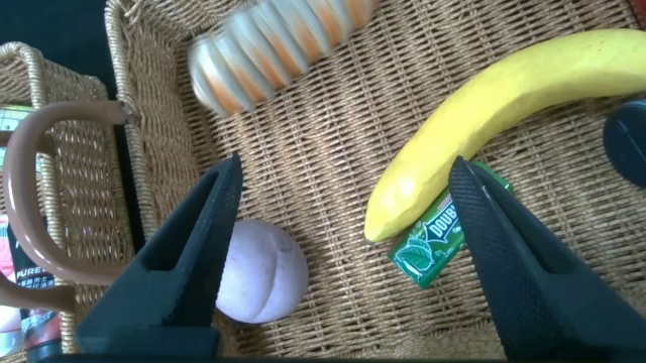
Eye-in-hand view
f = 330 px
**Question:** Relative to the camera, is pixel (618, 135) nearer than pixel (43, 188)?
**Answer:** Yes

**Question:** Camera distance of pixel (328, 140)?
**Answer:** Around 24.8 centimeters

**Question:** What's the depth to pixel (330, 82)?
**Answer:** Around 25.3 centimeters

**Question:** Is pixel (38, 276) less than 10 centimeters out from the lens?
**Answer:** No

